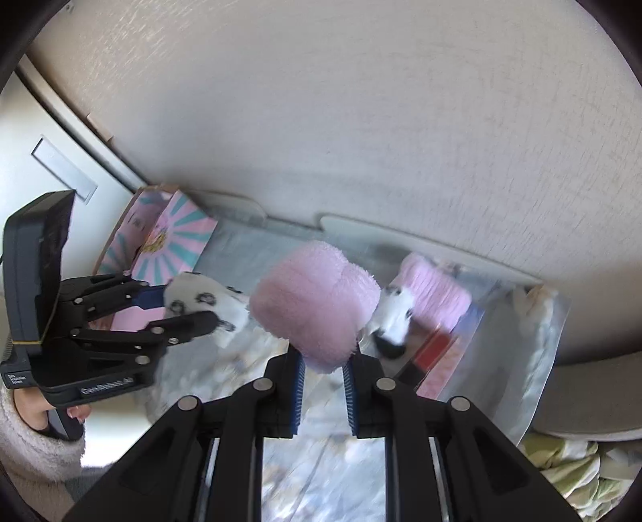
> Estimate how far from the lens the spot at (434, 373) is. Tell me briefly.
Estimated at 215mm.
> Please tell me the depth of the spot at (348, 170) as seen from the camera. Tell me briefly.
The spot at (348, 170) sits about 225mm away.
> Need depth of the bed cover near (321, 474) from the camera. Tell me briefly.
That's 212mm.
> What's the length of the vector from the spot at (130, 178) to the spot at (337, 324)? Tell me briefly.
~568mm
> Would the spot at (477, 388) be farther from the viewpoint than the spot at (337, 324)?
Yes.
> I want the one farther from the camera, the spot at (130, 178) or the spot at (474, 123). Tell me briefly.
I'd go with the spot at (130, 178).
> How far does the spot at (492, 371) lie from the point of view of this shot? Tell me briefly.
Roughly 195mm.
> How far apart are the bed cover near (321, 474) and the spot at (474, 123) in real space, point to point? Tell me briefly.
The distance is about 359mm.
